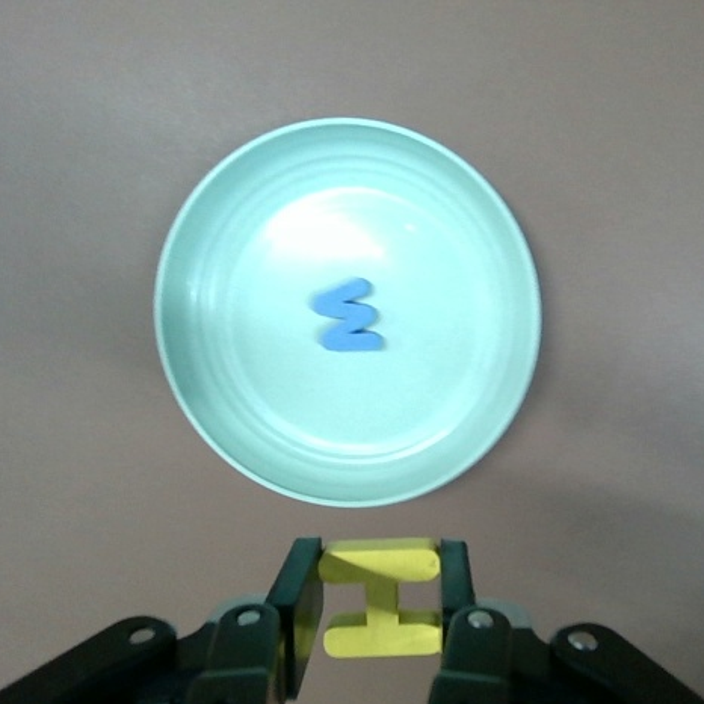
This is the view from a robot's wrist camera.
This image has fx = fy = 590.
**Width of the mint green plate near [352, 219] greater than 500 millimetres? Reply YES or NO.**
NO

